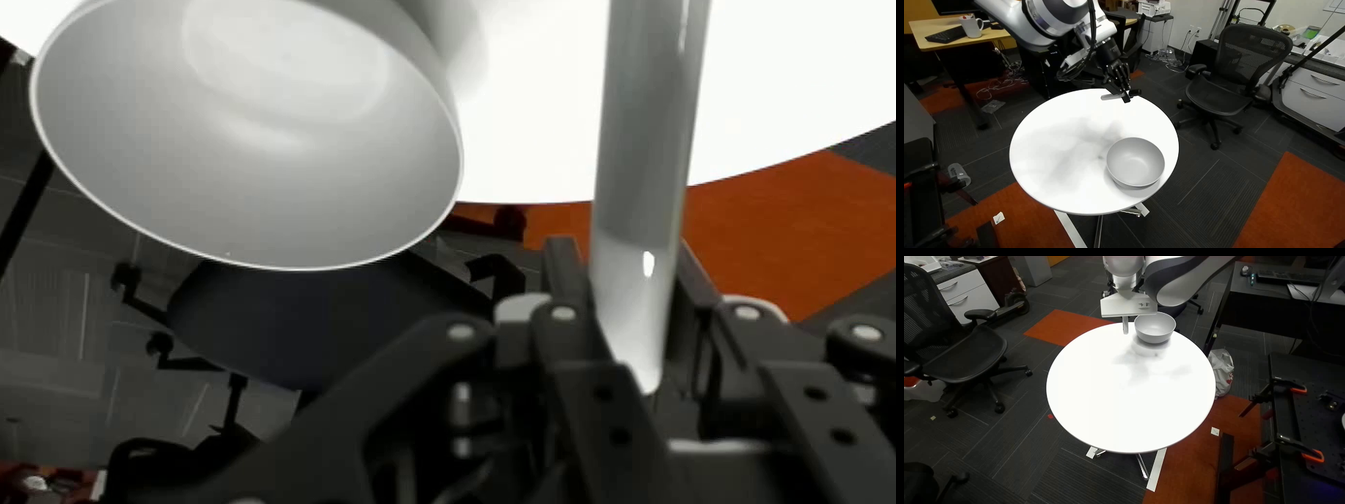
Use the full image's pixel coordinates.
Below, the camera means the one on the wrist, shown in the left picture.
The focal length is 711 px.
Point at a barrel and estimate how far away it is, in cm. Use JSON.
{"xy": [656, 50], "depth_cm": 13.0}
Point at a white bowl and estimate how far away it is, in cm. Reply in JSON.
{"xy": [244, 125], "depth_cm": 36.8}
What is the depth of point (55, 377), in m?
2.58
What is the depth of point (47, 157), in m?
1.38
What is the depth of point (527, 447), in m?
0.12
